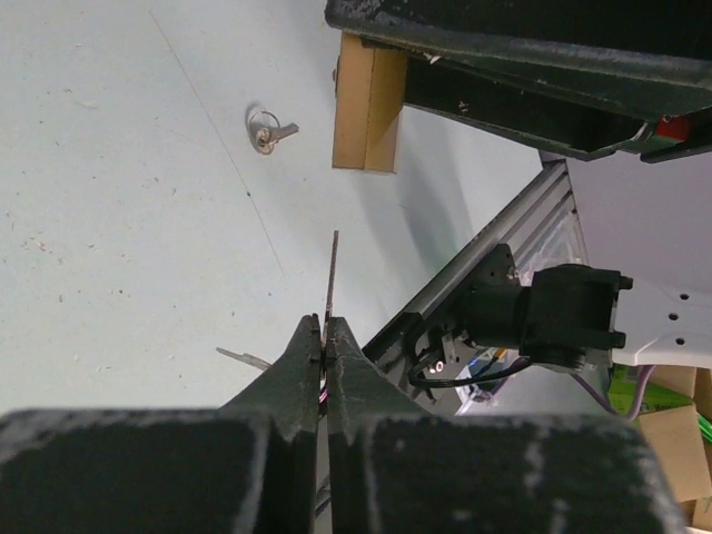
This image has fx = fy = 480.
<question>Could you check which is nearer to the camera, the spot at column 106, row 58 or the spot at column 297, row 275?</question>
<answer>The spot at column 106, row 58.</answer>
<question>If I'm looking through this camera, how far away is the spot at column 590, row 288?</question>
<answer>Approximately 400 millimeters.</answer>
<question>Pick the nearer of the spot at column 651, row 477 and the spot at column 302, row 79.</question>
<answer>The spot at column 651, row 477.</answer>
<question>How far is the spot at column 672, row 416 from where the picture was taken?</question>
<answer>Approximately 711 millimeters.</answer>
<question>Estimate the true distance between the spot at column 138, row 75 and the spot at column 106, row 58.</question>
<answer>Approximately 19 millimeters.</answer>
